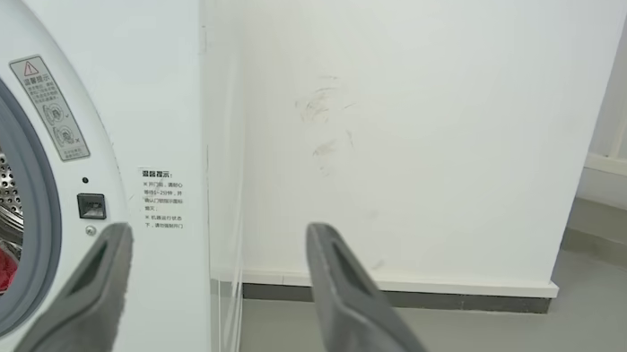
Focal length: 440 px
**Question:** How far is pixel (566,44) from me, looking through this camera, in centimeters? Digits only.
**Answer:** 91.6

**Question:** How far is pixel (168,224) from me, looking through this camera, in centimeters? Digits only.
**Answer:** 32.2

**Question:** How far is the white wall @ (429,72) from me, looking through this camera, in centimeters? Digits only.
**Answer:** 91.8

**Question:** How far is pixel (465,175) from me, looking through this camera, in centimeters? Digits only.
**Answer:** 97.9

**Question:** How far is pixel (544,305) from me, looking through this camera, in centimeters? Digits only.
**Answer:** 108.3

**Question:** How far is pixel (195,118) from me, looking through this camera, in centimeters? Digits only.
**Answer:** 30.0

